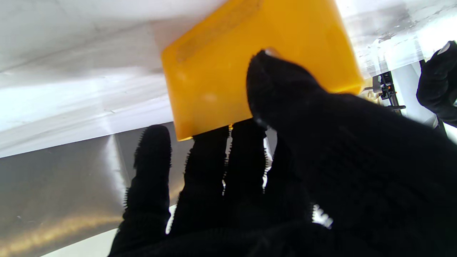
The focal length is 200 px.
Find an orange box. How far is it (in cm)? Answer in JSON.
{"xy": [294, 26], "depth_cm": 8.3}
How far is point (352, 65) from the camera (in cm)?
7.7
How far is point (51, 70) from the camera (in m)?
0.112
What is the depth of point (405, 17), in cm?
18.9
